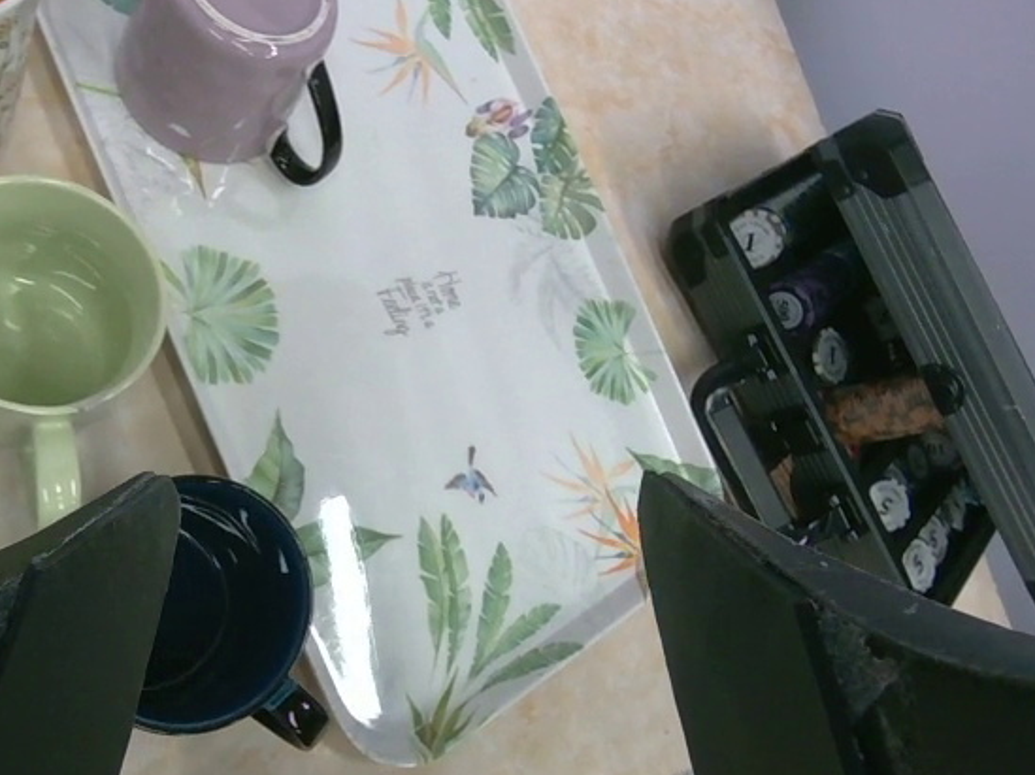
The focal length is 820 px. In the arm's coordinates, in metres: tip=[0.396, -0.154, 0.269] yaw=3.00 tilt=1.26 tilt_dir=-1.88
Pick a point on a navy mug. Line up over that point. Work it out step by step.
Navy mug: pixel (240, 596)
Where the gripper would land: (132, 602)
Offset right in the picture ≈ 0.031 m
Offset up in the picture ≈ -0.001 m
Picture right, in the arm's axes = (cos(yaw), sin(yaw)) = (cos(3.00), sin(3.00)) = (-0.990, 0.141)
Picture up, in the arm's axes = (-sin(yaw), cos(yaw)) = (-0.141, -0.990)
Move = offset right * picture right + offset up * picture up = 0.031 * (-0.990, 0.141) + (-0.001) * (-0.141, -0.990) = (-0.031, 0.005) m
Goal = tip + move = (0.396, -0.154) + (-0.031, 0.005) = (0.365, -0.149) m
Distance to move = sqrt((-0.031)^2 + 0.005^2) = 0.031 m
Lined up before the move (within 0.02 m)? 0.031 >= 0.02, so no
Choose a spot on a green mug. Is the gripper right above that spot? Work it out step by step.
Green mug: pixel (29, 276)
Where the gripper would land: (132, 602)
Offset right in the picture ≈ -0.063 m
Offset up in the picture ≈ 0.131 m
Picture right, in the arm's axes = (cos(yaw), sin(yaw)) = (cos(3.00), sin(3.00)) = (-0.990, 0.141)
Picture up, in the arm's axes = (-sin(yaw), cos(yaw)) = (-0.141, -0.990)
Move = offset right * picture right + offset up * picture up = -0.063 * (-0.990, 0.141) + 0.131 * (-0.141, -0.990) = (0.044, -0.139) m
Goal = tip + move = (0.396, -0.154) + (0.044, -0.139) = (0.440, -0.293) m
Distance to move = sqrt(0.044^2 + (-0.139)^2) = 0.146 m
Lined up (within 0.02 m)? 0.146 >= 0.02, so no
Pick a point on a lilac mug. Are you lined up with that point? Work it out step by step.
Lilac mug: pixel (234, 21)
Where the gripper would land: (132, 602)
Offset right in the picture ≈ -0.005 m (measured parallel to the ground, though from here the point appears right of the landing spot)
Offset up in the picture ≈ 0.233 m
Picture right, in the arm's axes = (cos(yaw), sin(yaw)) = (cos(3.00), sin(3.00)) = (-0.990, 0.141)
Picture up, in the arm's axes = (-sin(yaw), cos(yaw)) = (-0.141, -0.990)
Move = offset right * picture right + offset up * picture up = -0.005 * (-0.990, 0.141) + 0.233 * (-0.141, -0.990) = (-0.028, -0.231) m
Goal = tip + move = (0.396, -0.154) + (-0.028, -0.231) = (0.368, -0.385) m
Distance to move = sqrt((-0.028)^2 + (-0.231)^2) = 0.233 m
Lined up (within 0.02 m)? 0.233 >= 0.02, so no
